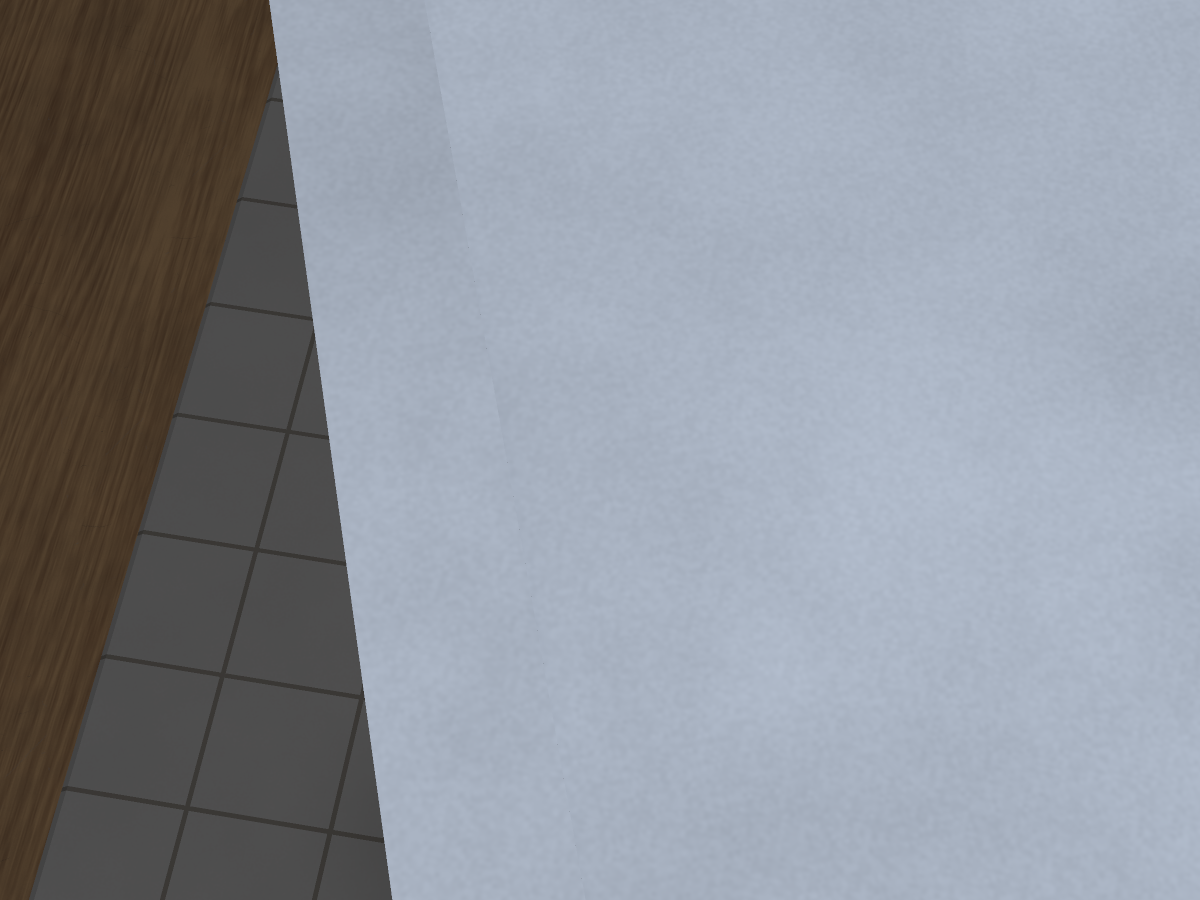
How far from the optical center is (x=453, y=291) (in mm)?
228

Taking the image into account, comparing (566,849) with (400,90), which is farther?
(400,90)

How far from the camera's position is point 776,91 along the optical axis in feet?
0.793

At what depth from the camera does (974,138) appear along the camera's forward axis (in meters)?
0.239

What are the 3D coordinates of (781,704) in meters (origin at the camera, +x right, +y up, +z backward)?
(0.017, -0.023, -0.208)

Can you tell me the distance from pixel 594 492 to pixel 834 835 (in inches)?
1.58

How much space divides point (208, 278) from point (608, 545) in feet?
4.894

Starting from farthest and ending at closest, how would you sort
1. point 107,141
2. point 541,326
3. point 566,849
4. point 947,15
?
point 107,141
point 947,15
point 541,326
point 566,849

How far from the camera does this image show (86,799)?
661 mm

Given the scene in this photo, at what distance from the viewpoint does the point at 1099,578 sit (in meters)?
0.215

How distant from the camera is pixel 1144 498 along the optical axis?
219 millimetres

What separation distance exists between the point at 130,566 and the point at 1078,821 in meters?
0.529

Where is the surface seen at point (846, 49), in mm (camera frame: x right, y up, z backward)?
(26, 43, -245)

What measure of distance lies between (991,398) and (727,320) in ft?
0.089

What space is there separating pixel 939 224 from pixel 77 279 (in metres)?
1.500

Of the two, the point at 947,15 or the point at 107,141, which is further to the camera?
the point at 107,141

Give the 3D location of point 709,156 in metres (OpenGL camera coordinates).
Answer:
(0.011, 0.031, -0.238)

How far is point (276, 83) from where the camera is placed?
78.8 centimetres

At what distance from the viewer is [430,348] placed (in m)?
0.225

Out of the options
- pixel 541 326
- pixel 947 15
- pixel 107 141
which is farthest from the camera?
pixel 107 141

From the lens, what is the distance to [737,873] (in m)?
0.200
